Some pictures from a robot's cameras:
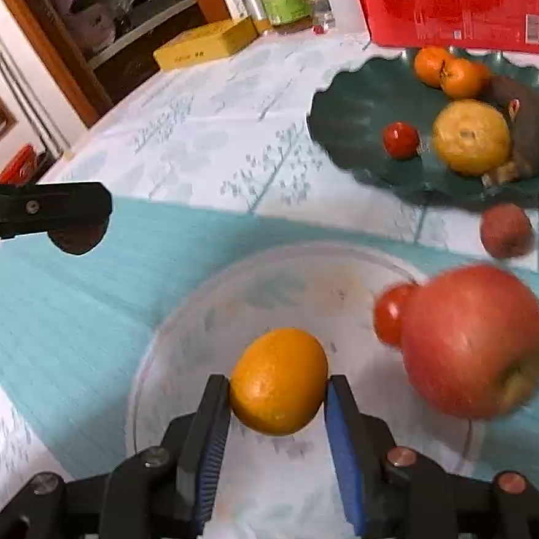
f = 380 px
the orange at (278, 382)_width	29 mm
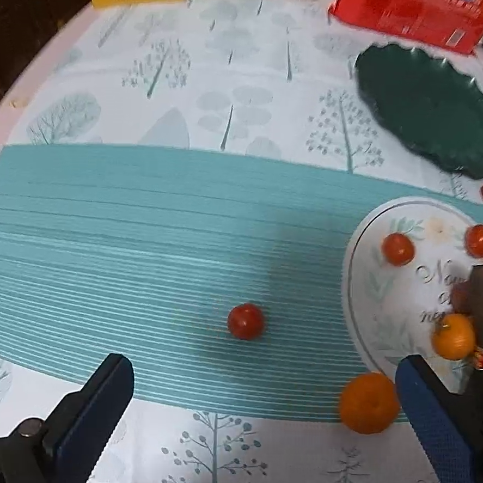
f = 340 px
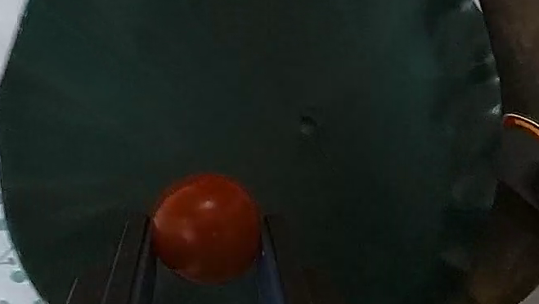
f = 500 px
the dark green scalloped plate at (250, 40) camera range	214 mm
